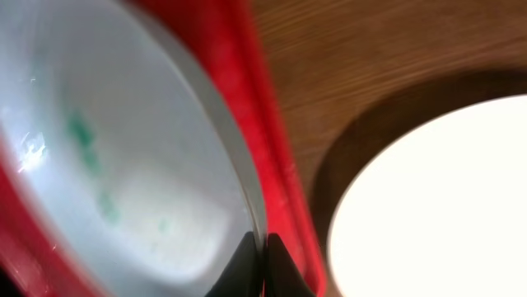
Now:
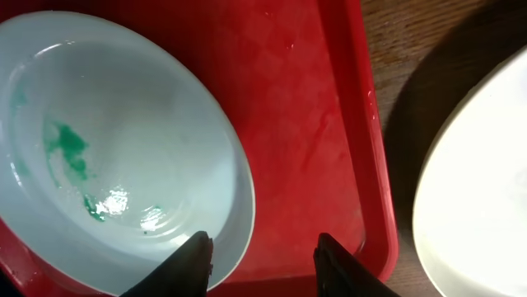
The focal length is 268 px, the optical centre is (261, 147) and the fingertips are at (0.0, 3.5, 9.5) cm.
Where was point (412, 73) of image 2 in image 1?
[327, 149]
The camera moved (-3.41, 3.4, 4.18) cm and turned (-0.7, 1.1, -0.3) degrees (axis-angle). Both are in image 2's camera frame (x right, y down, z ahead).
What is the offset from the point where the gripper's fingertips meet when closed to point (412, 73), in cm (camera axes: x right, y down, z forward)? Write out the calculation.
In image 1: (327, 149)
Lens distortion: small
Without the rotation = (327, 149) rotated by (0.7, -1.1, 0.3) degrees = (322, 146)
Parallax in x = 322 - 412 = -90 px
Pixels from centre = 322 - 261 = 61 px
Depth = (focal length * move right - pixels from centre * move ahead) / parallax = (268 * (-3.41) - 61 * 4.18) / (-90) = (-913.88 - 254.98) / (-90) = -1168.86 / (-90) = 13.0 cm
Right of the camera = (x - centre x) * depth / focal length = (412 - 261) * 13.0 / 268 = 7.3 cm
Down from the camera = (y - centre y) * depth / focal length = (73 - 147) * 13.0 / 268 = -3.6 cm
From the fingertips = (right, down, depth) - fingertips = (7.3, -3.6, 13.0) - (0.0, 3.5, 9.5) = (7.3, -7.1, 3.5) cm
Between the fingers? no
